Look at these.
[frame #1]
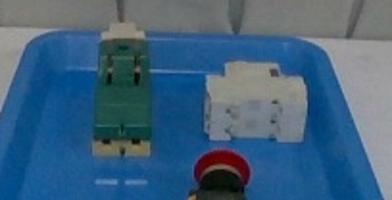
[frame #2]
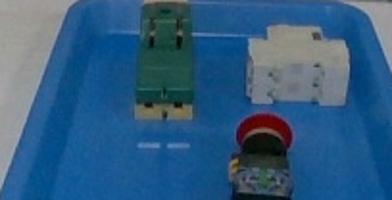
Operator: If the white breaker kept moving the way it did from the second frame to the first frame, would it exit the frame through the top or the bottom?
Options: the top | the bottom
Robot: the bottom
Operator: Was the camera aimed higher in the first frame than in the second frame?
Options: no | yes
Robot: yes
